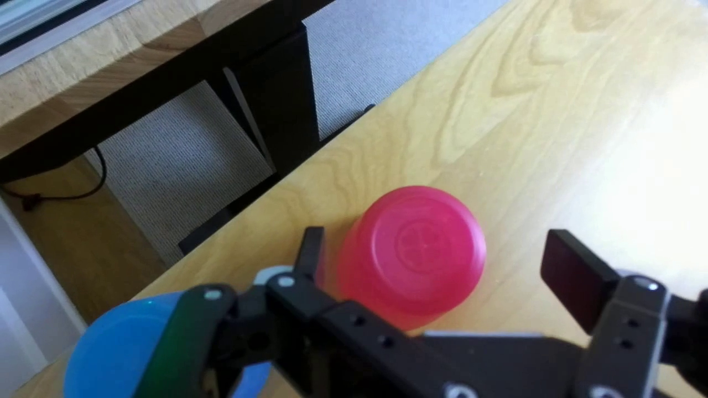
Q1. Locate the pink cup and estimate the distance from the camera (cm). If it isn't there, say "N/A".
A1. (422, 249), 17.2 cm

